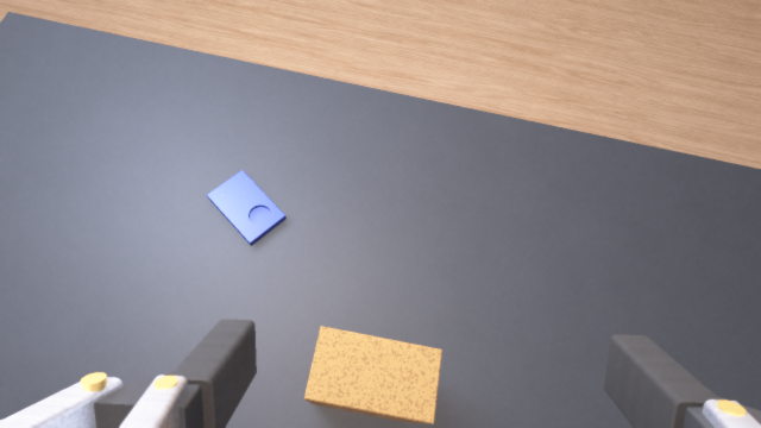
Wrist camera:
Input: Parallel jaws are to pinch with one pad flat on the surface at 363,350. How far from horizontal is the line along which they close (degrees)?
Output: 90
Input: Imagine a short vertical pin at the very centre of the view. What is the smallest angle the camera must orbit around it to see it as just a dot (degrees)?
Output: 25
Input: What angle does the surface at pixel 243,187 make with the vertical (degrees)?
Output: 90
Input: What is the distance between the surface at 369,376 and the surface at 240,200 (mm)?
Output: 245
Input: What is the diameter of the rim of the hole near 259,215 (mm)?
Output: 22
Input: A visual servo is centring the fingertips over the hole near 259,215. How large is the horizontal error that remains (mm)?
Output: 202
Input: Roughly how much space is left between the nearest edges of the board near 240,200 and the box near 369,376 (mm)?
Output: 126
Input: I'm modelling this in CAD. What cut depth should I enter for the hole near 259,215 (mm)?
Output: 4
